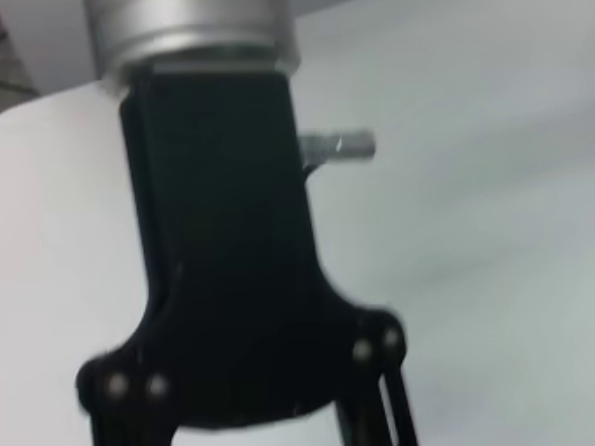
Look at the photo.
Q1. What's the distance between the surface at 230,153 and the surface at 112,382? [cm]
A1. 6.3

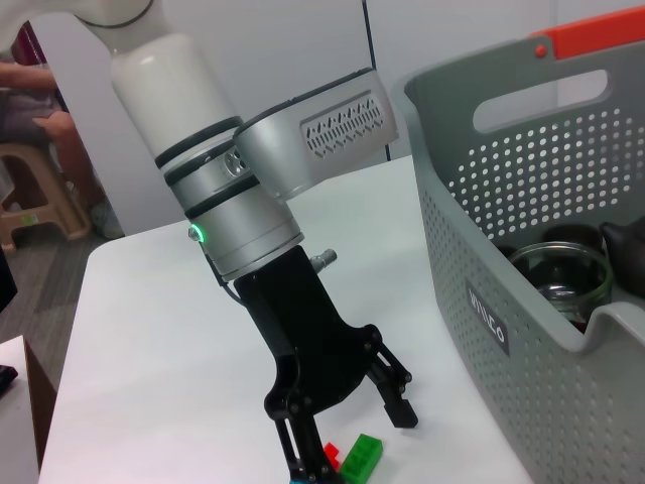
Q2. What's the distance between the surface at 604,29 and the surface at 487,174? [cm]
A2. 13.6

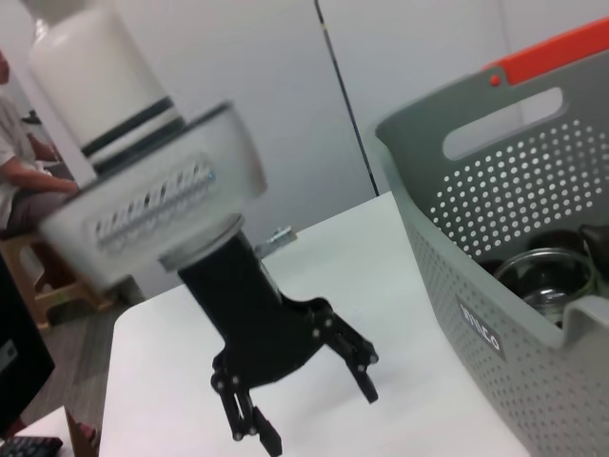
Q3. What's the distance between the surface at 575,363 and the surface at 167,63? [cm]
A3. 63.8

